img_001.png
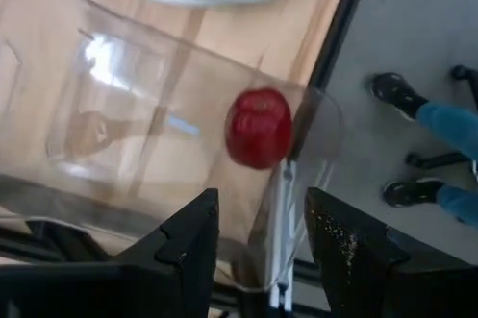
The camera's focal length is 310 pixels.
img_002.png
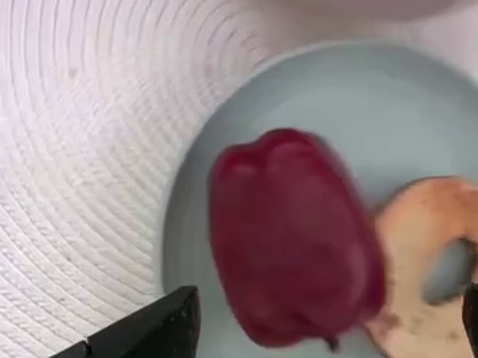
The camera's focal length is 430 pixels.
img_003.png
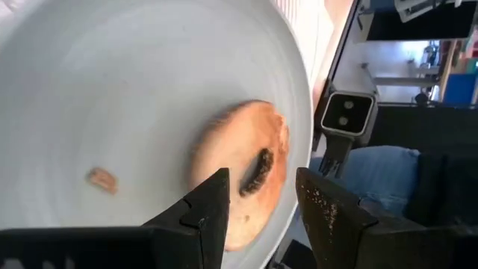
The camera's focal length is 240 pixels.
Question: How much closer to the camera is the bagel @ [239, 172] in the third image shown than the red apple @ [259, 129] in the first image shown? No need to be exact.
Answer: 0.11 metres.

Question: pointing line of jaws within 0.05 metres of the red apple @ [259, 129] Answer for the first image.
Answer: Yes.

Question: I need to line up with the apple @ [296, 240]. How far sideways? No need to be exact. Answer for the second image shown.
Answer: 0.01 metres to the left.

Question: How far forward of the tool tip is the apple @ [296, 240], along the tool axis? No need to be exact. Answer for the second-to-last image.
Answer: 0.05 metres.

